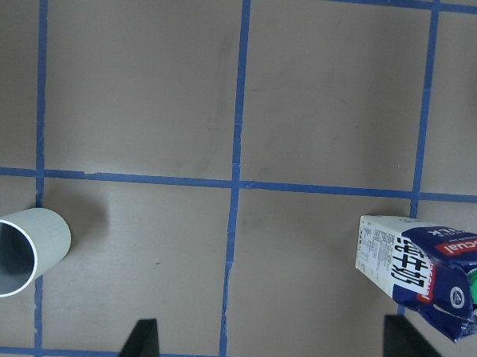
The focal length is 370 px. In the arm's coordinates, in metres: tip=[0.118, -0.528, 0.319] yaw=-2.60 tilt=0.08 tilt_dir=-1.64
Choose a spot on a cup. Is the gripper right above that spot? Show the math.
Cup: pixel (41, 243)
Going straight down, the gripper lands at: (240, 223)
Error right in the picture ≈ -0.215 m
Error up in the picture ≈ -0.004 m
Picture right, in the arm's axes = (cos(yaw), sin(yaw)) = (cos(-2.60), sin(-2.60)) = (-0.857, -0.516)
Picture up, in the arm's axes = (-sin(yaw), cos(yaw)) = (0.516, -0.857)
Move = error right * picture right + error up * picture up = -0.215 * (-0.857, -0.516) + (-0.004) * (0.516, -0.857) = (0.182, 0.114) m
Target = tip + move = (0.118, -0.528) + (0.182, 0.114) = (0.300, -0.414) m
Length of the move = sqrt(0.182^2 + 0.114^2) = 0.215 m
Lined up (within 0.02 m)? 0.215 >= 0.02, so no
